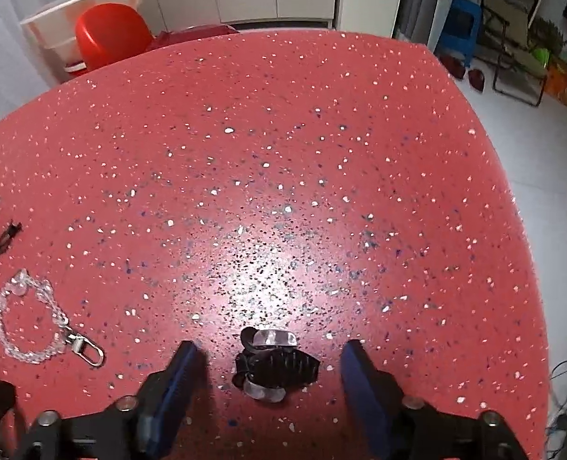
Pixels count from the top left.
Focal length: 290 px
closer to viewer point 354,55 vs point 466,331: point 466,331
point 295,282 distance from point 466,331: 9 cm
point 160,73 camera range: 22 cm
